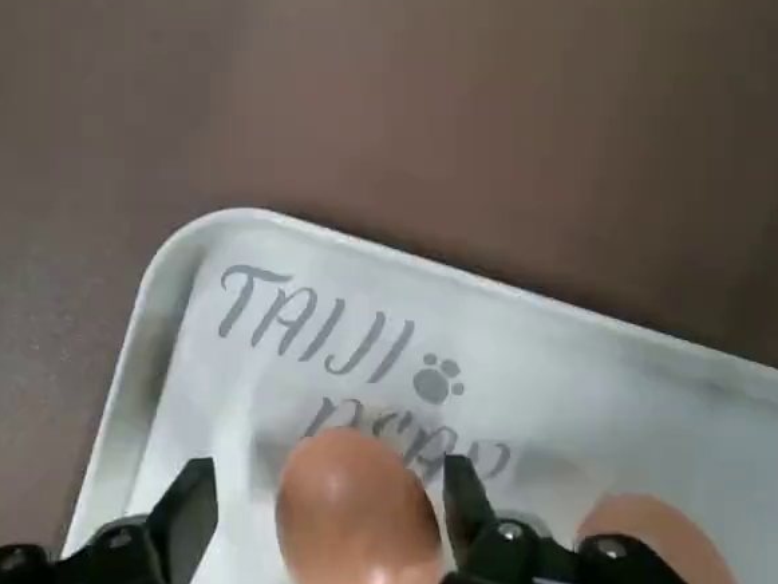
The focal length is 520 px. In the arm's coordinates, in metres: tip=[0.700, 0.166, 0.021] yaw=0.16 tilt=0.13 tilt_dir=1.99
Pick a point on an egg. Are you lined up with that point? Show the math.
Egg: pixel (356, 511)
Going straight down, the gripper lands at: (333, 470)
Offset right in the image ≈ 0.008 m
Offset up in the image ≈ -0.001 m
Image right, in the arm's axes = (cos(yaw), sin(yaw)) = (cos(0.16), sin(0.16)) = (0.987, 0.159)
Image up, in the arm's axes = (-sin(yaw), cos(yaw)) = (-0.159, 0.987)
Move = offset right × image right + offset up × image up = 0.008 × (0.987, 0.159) + (-0.001) × (-0.159, 0.987) = (0.008, 0.000) m
Goal = tip + move = (0.700, 0.166) + (0.008, 0.000) = (0.708, 0.166) m
Distance to move = √(0.008² + 0.000²) = 0.008 m
Lined up (within 0.02 m)? 0.008 < 0.02, so yes
